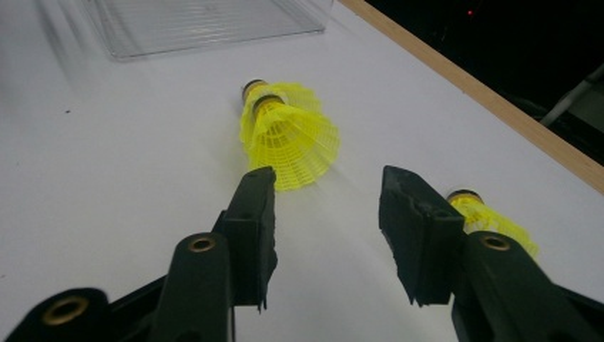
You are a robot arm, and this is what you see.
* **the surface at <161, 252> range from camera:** 18 cm.
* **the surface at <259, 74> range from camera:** 31 cm.
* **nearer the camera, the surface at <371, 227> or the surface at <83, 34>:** The surface at <371, 227>.
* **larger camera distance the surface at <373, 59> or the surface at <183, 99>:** The surface at <373, 59>.
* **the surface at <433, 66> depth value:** 44 cm.
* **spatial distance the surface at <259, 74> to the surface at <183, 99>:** 8 cm.
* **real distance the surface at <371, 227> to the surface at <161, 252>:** 14 cm.
